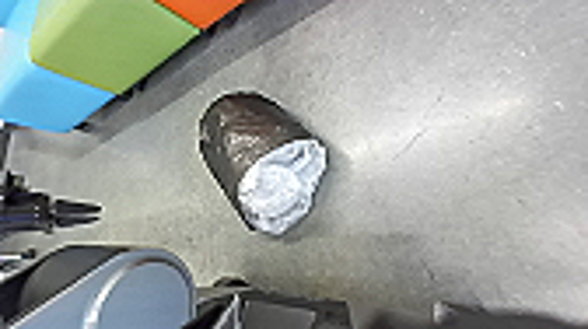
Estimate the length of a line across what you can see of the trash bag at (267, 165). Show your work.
True size: about 38.3 cm
Edges: (210, 108), (311, 209)
Size in the image = sqrt((311 - 210)^2 + (209 - 108)^2) = 143 px
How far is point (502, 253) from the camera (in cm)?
58.6
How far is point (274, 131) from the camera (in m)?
0.75
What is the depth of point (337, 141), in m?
0.83
